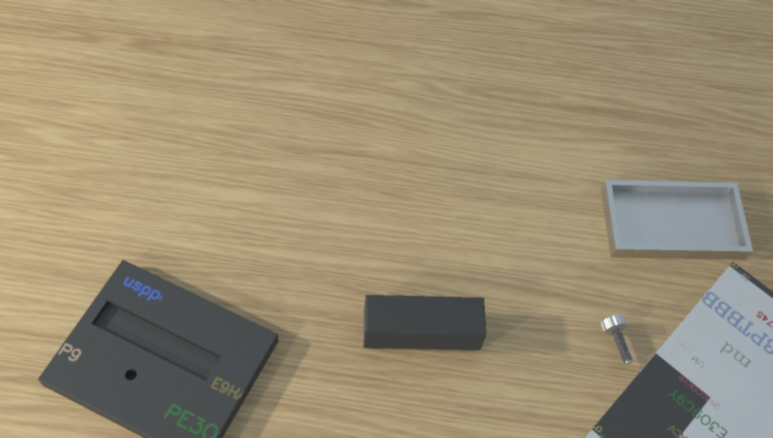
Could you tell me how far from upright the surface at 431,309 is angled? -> 90°
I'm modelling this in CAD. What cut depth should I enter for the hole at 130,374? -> 0.3 inches
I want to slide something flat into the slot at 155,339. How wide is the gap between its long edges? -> 0.6 inches
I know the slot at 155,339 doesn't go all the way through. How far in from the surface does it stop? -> 0.2 inches
